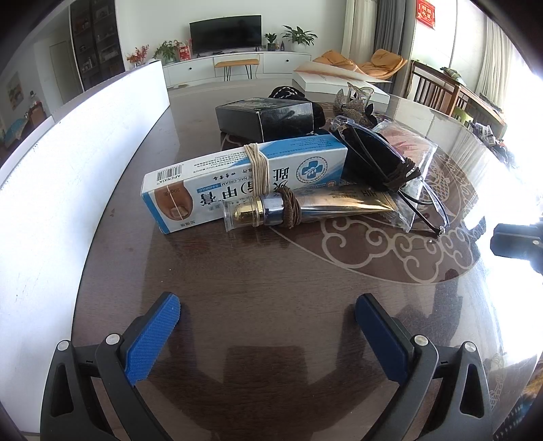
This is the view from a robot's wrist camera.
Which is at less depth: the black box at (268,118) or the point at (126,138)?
the black box at (268,118)
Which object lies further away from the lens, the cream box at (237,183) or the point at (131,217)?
the point at (131,217)
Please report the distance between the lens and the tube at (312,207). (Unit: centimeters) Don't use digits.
thirteen centimetres
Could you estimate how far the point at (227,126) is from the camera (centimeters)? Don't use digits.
twenty centimetres
